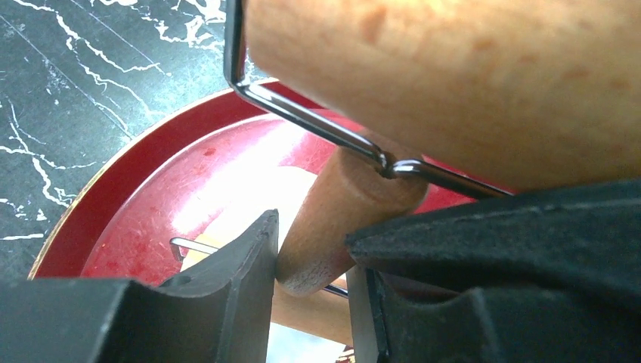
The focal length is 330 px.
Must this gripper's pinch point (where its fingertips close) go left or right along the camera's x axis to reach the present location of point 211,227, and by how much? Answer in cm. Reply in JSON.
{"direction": "left", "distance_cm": 5.6}

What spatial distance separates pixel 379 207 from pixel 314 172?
0.450 feet

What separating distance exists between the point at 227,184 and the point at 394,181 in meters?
0.140

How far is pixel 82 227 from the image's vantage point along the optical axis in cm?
16.4

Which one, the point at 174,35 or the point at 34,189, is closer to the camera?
the point at 34,189

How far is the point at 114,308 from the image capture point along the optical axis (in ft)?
0.109

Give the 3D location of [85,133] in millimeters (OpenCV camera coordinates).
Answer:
(-132, -29, 185)

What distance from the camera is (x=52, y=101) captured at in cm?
18.5

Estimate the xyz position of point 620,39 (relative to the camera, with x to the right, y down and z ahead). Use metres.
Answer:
(0.032, -0.015, 0.033)

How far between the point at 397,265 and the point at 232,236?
0.452 ft

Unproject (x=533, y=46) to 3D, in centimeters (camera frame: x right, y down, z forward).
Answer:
(2.4, -1.5, 3.5)

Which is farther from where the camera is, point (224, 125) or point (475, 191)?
point (224, 125)

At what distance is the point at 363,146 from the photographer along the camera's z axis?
0.065m

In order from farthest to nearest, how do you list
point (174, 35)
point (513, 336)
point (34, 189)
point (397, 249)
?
point (174, 35)
point (34, 189)
point (397, 249)
point (513, 336)

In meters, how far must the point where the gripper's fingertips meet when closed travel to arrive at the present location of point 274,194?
0.051

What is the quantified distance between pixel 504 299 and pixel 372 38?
0.032 metres

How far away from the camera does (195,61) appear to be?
0.684ft

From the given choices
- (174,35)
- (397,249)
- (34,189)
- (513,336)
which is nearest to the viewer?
(513,336)

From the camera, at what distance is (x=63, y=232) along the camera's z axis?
15.8 cm

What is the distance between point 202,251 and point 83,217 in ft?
0.200

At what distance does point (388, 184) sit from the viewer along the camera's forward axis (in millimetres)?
68

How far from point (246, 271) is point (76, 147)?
0.522 feet

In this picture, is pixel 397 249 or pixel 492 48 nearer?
pixel 492 48

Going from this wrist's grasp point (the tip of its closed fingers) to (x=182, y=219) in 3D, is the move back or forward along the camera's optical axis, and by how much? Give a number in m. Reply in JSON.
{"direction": "forward", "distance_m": 0.033}

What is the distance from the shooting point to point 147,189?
182 mm

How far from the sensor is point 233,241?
108mm

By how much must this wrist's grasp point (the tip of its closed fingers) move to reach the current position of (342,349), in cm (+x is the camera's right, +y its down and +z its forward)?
(1.8, 7.3, 2.9)
